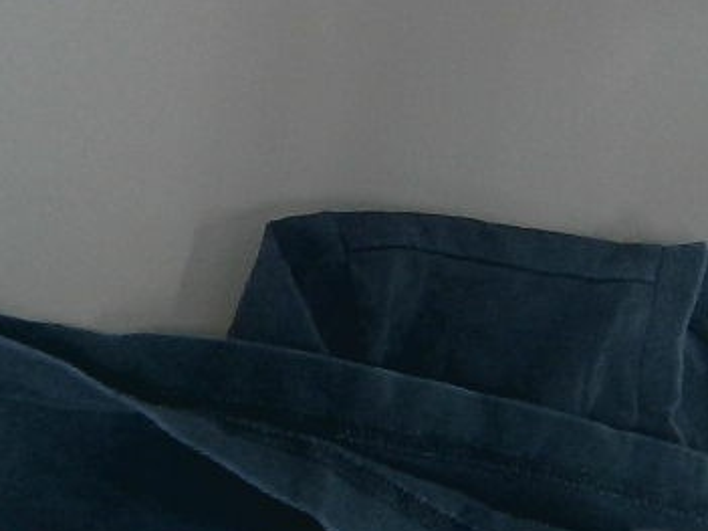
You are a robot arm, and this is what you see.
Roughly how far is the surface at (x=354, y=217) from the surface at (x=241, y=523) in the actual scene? Approx. 9.6 cm.
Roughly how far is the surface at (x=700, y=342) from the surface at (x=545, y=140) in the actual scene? Approx. 9.0 cm.
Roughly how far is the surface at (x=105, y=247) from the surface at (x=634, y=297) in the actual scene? Approx. 18.1 cm.
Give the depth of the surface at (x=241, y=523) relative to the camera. Approx. 25.1 cm.
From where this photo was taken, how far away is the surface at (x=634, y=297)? Approx. 33.1 cm.
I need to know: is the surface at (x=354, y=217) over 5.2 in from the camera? Yes.
